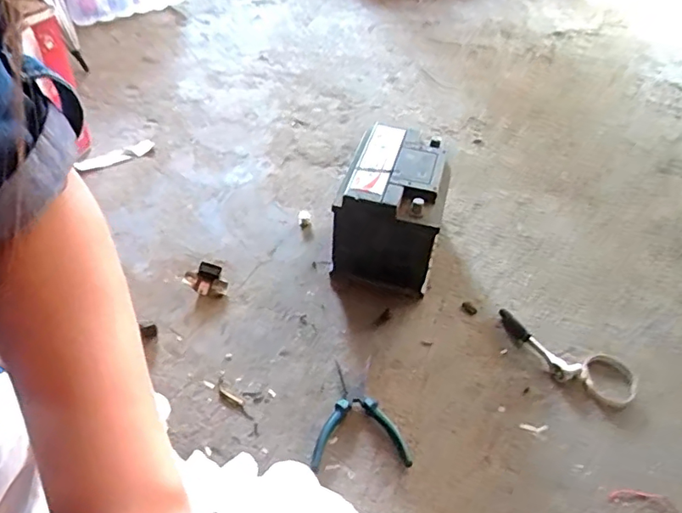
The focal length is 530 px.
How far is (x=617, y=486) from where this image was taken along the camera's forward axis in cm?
67.8

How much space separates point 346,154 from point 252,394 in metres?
0.619

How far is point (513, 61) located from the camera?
1587mm

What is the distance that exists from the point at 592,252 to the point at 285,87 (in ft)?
2.849

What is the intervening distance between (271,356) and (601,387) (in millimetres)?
489

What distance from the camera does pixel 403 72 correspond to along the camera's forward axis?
1.467 m

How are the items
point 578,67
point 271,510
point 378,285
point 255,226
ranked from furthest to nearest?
point 578,67
point 255,226
point 378,285
point 271,510

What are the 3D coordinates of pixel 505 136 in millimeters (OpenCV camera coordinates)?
(392, -285, 1271)

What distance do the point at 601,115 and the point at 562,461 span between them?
902mm

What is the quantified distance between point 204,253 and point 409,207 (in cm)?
38.4

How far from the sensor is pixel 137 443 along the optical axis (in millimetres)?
240

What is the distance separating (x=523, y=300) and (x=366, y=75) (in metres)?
0.835

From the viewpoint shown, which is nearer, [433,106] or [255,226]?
[255,226]

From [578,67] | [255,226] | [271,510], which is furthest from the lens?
[578,67]

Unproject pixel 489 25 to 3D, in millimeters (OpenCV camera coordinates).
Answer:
(470, -732, 1699)

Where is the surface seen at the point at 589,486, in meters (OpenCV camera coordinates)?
(0.318, 0.294, 0.685)

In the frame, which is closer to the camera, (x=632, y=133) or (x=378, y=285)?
(x=378, y=285)

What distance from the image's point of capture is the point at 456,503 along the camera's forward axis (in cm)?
67.0

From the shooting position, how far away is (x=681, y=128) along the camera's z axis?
1.256 metres

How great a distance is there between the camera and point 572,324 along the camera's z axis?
0.869 metres

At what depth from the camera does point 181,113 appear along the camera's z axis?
1309mm

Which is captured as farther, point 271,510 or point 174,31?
point 174,31

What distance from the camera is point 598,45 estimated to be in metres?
1.617
